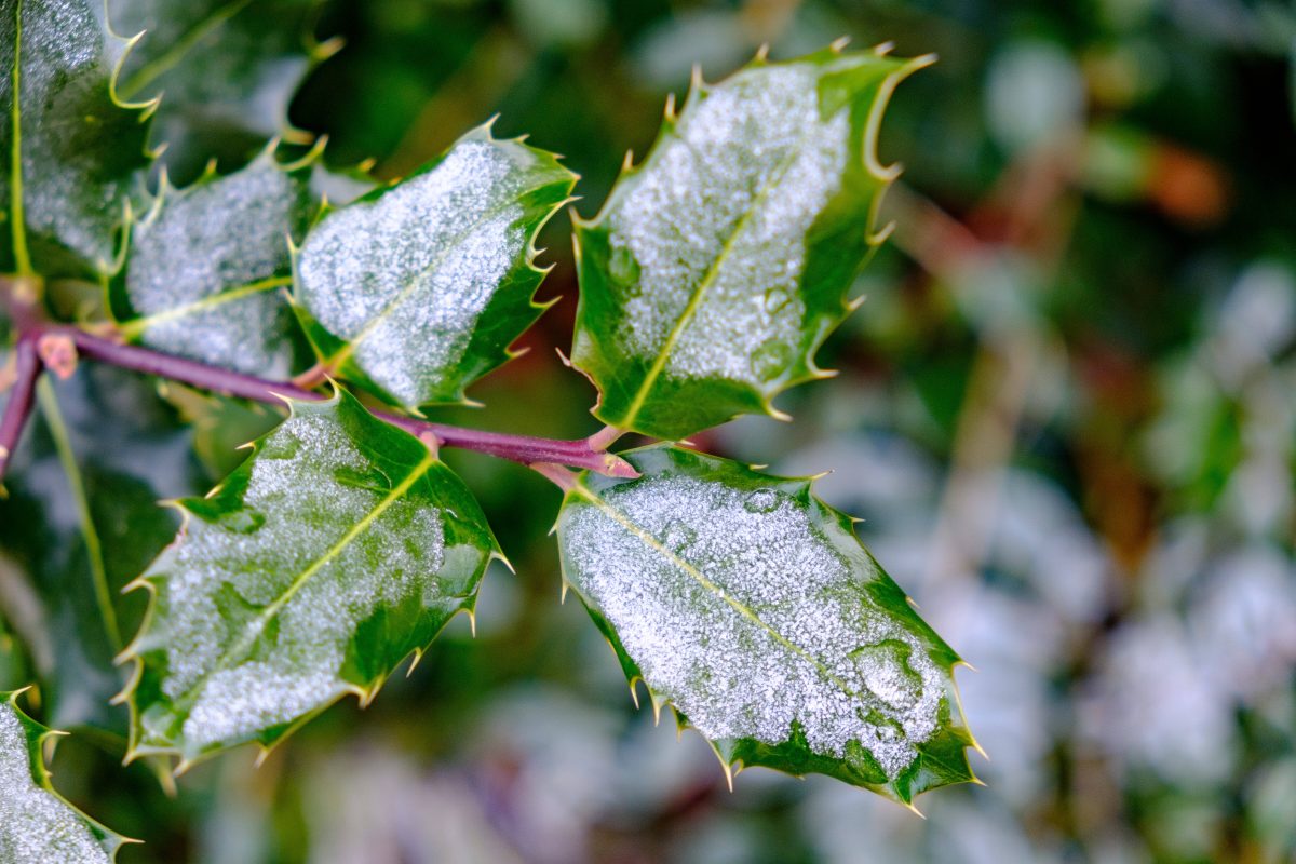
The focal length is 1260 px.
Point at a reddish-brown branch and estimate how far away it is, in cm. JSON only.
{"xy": [293, 391], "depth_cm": 14.5}
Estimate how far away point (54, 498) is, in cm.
16.5
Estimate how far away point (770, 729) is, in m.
0.125
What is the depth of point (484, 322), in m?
0.134
